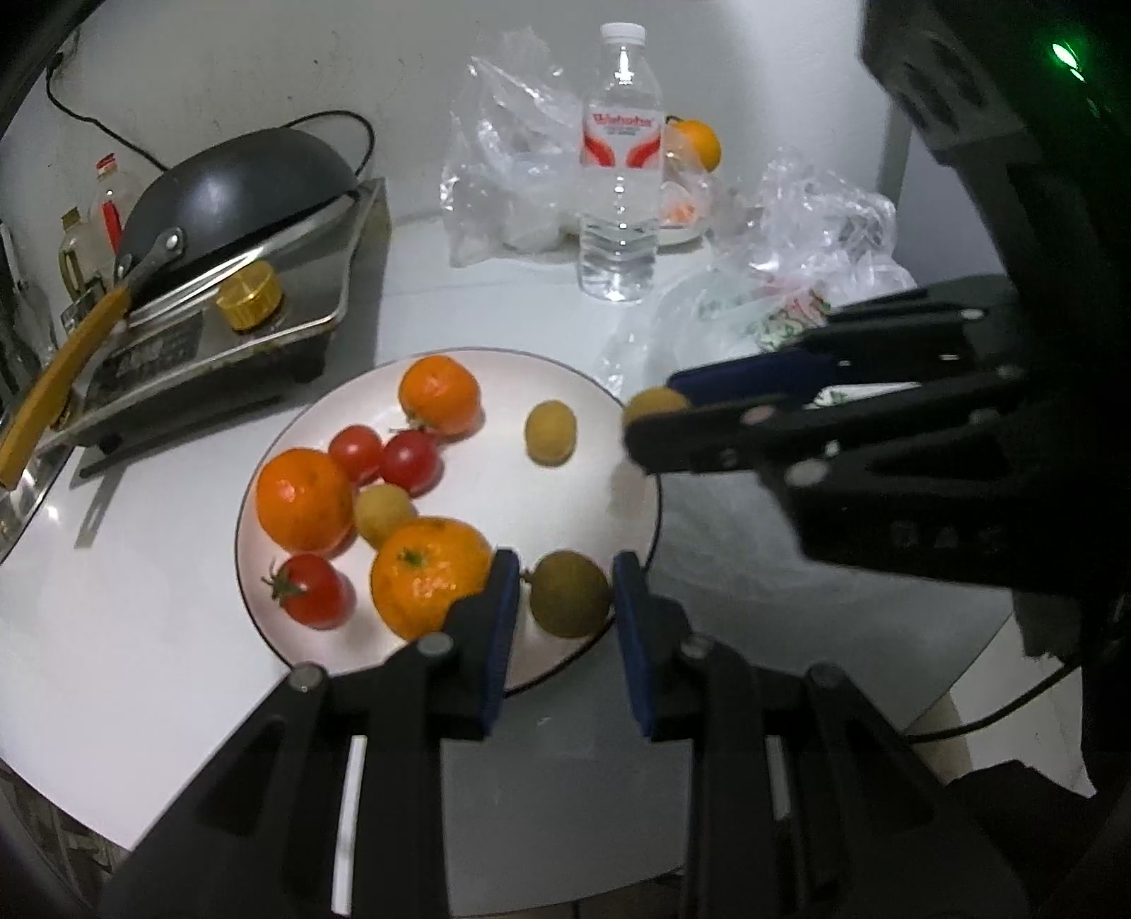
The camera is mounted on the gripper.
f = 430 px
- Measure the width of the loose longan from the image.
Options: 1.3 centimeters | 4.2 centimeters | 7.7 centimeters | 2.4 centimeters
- 2.4 centimeters
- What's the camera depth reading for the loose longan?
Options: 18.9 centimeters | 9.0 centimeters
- 18.9 centimeters
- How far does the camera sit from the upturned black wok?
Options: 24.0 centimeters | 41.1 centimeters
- 24.0 centimeters
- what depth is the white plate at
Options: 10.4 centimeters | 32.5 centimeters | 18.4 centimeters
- 18.4 centimeters
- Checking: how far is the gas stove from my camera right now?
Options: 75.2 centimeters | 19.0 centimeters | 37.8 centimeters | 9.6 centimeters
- 19.0 centimeters
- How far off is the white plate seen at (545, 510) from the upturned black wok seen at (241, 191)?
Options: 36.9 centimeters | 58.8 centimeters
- 36.9 centimeters
